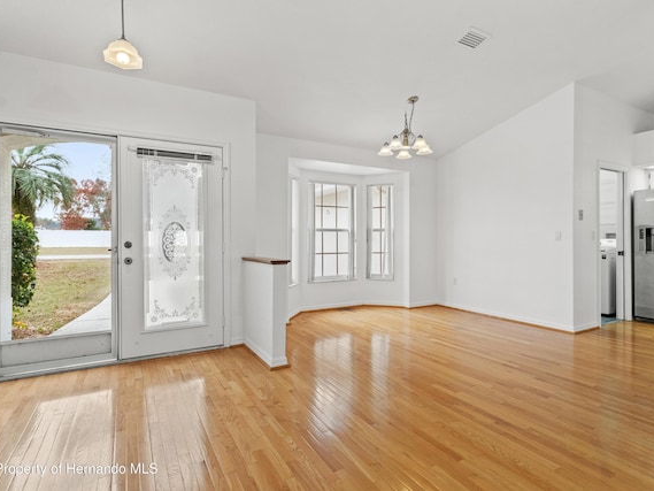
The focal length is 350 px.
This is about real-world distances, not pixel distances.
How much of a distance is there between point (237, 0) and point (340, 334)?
12.0 feet

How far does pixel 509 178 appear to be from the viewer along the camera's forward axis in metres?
5.32

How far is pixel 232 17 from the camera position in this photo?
291cm

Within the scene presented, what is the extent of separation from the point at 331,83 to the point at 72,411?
3.84m

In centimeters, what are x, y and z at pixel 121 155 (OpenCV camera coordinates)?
(-200, -87, 338)

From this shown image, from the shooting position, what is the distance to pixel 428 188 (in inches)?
254

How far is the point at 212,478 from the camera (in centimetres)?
175

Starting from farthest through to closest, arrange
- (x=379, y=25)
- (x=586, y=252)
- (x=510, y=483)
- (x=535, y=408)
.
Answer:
(x=586, y=252)
(x=379, y=25)
(x=535, y=408)
(x=510, y=483)

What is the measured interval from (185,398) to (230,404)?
1.22 feet

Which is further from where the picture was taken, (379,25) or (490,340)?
(490,340)

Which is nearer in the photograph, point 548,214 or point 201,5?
point 201,5

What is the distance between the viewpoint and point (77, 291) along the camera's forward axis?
3.55m

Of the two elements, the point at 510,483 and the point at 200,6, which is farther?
the point at 200,6

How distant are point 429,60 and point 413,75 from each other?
0.26 metres

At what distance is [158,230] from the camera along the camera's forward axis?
3.58 meters

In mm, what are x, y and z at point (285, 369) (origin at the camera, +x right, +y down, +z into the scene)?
(-385, 1144, 3255)

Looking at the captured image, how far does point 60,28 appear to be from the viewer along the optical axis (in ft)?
9.08

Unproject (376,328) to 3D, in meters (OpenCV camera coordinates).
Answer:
(0.67, 1.13, 4.84)

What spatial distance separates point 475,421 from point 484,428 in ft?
0.29

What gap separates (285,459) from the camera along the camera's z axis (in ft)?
6.29

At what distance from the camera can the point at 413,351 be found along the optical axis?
383 centimetres

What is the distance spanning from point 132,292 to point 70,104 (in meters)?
1.83

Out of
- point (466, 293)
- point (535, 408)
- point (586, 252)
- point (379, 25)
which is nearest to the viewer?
point (535, 408)
